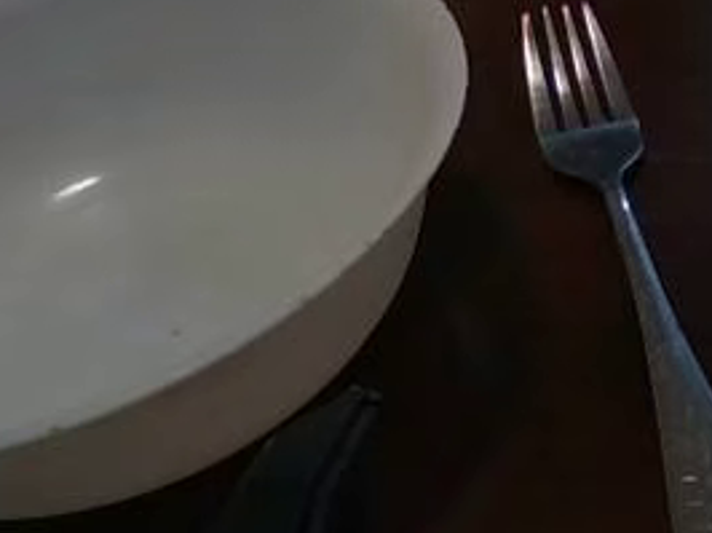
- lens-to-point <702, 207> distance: 0.23 metres.
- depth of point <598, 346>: 0.20 metres.
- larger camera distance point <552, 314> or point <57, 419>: Point <552, 314>.
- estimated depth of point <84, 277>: 0.25 metres.
